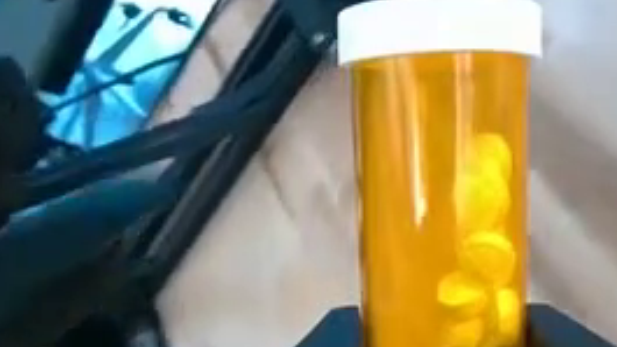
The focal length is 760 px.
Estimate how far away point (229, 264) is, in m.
0.639
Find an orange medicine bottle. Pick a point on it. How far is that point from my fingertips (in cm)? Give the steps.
Where the fingertips would meet: at (451, 336), depth ≈ 10.9 cm
Orange medicine bottle: at (438, 52), depth ≈ 9.2 cm
Forward = object depth − fingertip depth = 9.2 − 10.9 = -1.7 cm
Right of the fingertips ≈ -0.3 cm
Down from the fingertips ≈ -3.7 cm
Straight-line distance = √(forward² + right² + down²) = √((-1.7)² + (-0.3)² + (-3.7)²) = 4.1 cm
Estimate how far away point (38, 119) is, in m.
0.164
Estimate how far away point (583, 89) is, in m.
0.422
